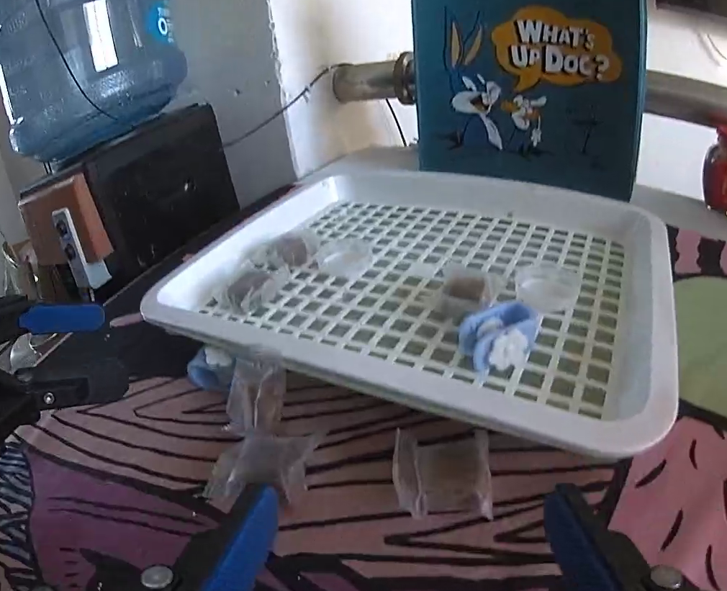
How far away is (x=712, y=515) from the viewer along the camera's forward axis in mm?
123

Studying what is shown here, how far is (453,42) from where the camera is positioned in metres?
0.437

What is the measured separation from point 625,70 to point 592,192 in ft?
0.473

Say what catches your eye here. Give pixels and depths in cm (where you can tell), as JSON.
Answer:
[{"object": "water cooler bottle", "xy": [79, 21]}, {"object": "wrapped brown packet", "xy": [442, 471], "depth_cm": 15.6}, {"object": "blue sock", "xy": [500, 331], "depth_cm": 19.8}]

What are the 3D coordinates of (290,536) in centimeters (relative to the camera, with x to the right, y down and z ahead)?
(-3.2, 9.6, 15.9)

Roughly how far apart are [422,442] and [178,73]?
0.543 meters

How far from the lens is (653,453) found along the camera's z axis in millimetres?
159

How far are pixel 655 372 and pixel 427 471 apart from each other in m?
0.106

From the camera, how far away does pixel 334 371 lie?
18.5 cm

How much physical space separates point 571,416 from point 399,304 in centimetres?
13.7

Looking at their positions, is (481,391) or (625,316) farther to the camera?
(625,316)

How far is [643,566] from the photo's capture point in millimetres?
62

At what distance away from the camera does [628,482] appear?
0.150m

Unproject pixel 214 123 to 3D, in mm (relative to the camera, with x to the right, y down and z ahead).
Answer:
(-209, -244, 559)

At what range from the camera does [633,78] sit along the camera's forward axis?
34.3cm

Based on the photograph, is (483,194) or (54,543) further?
(483,194)

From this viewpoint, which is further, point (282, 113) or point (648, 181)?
point (648, 181)

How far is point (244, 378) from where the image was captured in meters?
0.203
